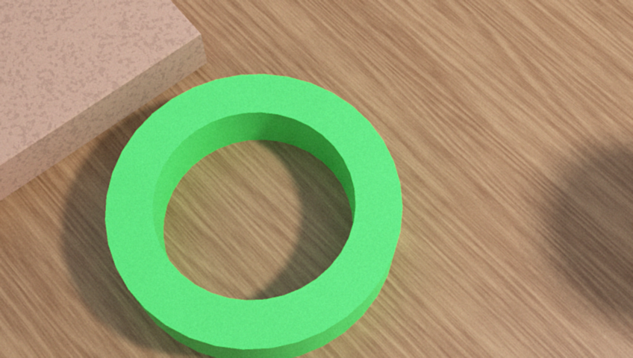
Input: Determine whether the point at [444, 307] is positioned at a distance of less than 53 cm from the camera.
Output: Yes
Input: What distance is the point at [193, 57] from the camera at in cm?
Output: I'd estimate 34.6 cm.
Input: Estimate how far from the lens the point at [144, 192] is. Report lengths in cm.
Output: I'd estimate 30.6 cm.
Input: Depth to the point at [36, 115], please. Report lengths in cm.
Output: I'd say 31.9 cm.
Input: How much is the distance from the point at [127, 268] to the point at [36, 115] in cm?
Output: Looks like 7.5 cm.
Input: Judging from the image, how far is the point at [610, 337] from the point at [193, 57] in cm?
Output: Looks like 20.2 cm.
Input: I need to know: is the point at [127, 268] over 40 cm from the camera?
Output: No
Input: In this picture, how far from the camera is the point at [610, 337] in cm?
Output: About 30.8 cm from the camera.
